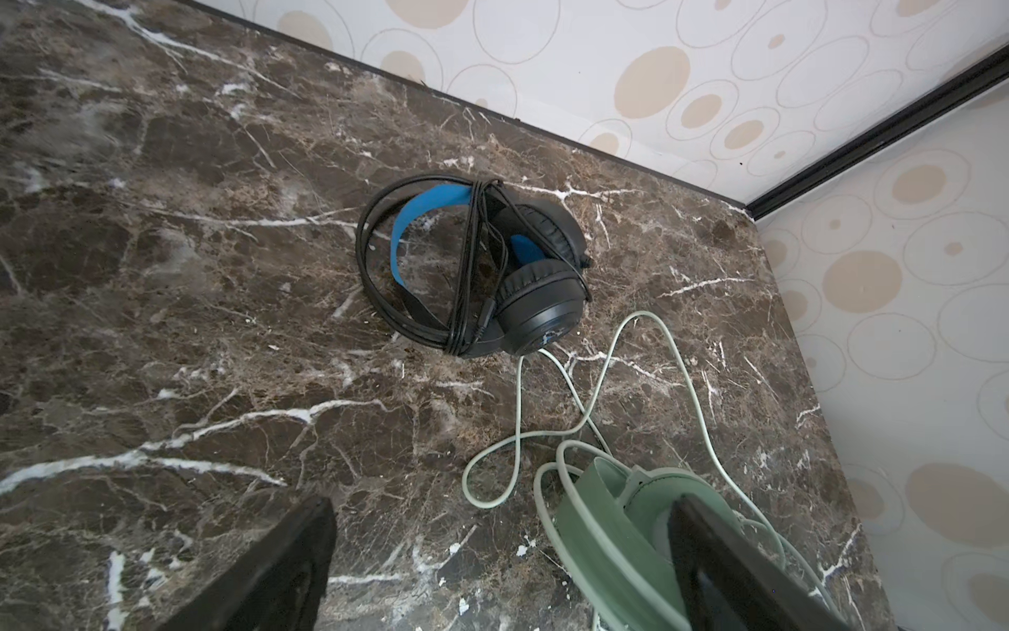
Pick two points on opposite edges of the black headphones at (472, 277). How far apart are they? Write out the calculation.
Real size ≈ 16.6 cm
Edge pixels: (471, 356), (474, 181)
Size in the image = √((474 − 471)² + (356 − 181)²) = 175 px
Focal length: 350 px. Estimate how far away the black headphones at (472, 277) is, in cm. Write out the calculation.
Distance = focal length × real size ÷ size in the image = 350 × 16.6 ÷ 175 = 33.2 cm
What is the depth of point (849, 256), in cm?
64.4
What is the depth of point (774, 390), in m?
0.564
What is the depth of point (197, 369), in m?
0.258
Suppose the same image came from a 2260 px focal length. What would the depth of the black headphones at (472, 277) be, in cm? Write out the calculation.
Distance = focal length × real size ÷ size in the image = 2260 × 16.6 ÷ 175 = 214.4 cm
